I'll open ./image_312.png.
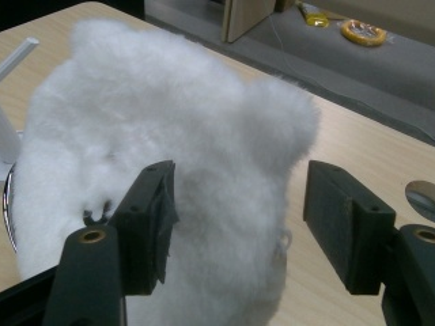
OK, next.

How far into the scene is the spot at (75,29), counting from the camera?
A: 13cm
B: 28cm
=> A
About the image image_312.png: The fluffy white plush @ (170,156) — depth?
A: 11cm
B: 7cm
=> A
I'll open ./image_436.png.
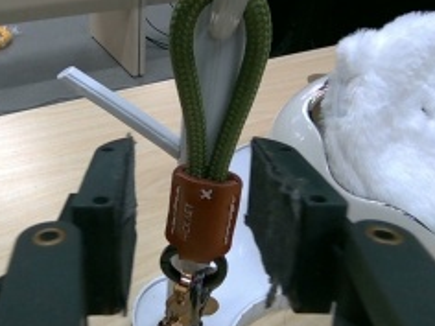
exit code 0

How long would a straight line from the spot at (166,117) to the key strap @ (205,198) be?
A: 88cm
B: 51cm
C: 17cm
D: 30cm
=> D
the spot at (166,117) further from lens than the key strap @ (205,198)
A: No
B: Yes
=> B
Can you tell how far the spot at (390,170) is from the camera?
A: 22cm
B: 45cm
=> A
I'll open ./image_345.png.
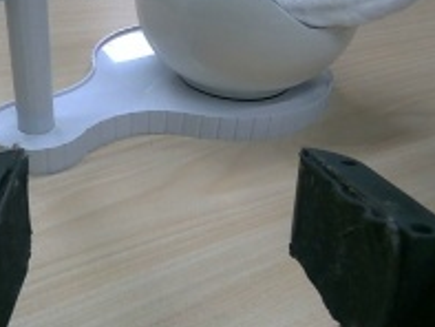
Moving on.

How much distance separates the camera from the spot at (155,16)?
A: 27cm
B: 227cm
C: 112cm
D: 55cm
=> A
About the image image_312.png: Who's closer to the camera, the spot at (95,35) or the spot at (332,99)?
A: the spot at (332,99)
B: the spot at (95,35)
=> B
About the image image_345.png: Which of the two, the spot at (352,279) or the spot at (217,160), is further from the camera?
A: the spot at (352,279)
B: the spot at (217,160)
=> B
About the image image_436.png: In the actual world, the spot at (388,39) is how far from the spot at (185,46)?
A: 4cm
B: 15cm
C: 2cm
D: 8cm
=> B
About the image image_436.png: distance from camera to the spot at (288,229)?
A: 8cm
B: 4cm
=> A
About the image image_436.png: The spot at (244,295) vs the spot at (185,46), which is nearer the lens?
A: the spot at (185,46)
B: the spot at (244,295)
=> A
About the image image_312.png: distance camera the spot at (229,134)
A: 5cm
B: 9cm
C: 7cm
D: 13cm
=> B
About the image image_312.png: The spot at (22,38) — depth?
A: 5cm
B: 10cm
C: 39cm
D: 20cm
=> C
